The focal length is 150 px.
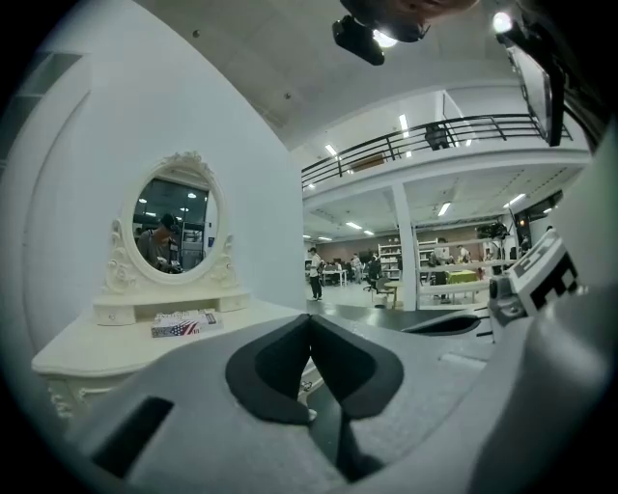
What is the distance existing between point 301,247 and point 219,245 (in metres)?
0.789

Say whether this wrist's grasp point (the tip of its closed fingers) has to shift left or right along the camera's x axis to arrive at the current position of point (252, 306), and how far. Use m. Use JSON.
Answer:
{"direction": "left", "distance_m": 0.329}

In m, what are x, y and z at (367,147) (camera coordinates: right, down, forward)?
(1.489, -2.537, 3.197)

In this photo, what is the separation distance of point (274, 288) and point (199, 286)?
0.533m

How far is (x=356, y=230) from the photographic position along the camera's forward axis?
5465mm

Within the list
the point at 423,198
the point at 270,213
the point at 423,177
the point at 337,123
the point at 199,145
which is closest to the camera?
the point at 199,145

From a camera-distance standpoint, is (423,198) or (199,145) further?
(423,198)

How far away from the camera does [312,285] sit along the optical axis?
4899mm

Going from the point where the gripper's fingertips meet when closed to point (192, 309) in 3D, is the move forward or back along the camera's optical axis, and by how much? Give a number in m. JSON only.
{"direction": "forward", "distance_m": 0.396}

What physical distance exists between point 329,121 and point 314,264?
4.713 m

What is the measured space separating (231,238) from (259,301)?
1.395 ft

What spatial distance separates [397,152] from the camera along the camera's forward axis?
268.9cm

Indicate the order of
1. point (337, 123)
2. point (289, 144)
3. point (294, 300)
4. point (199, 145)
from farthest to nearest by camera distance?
point (289, 144) > point (337, 123) > point (294, 300) > point (199, 145)

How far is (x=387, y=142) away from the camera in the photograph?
2798 millimetres

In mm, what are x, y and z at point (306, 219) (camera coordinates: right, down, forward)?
(-100, -859, 4787)

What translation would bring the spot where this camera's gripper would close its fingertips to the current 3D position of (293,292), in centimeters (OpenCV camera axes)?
(-15.0, 35.8, 110.4)

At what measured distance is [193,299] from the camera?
1.694ft

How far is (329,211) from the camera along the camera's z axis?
4577mm

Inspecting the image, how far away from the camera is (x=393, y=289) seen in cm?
313.4

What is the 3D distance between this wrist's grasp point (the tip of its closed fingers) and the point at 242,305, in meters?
0.736

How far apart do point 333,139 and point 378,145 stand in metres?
1.915

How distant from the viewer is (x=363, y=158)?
10.267ft

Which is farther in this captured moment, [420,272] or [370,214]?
[370,214]

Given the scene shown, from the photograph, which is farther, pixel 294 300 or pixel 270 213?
pixel 294 300

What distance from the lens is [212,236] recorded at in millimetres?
749

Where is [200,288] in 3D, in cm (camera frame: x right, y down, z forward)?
(-56.0, 22.0, 63.0)

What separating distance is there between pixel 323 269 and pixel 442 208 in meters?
4.734
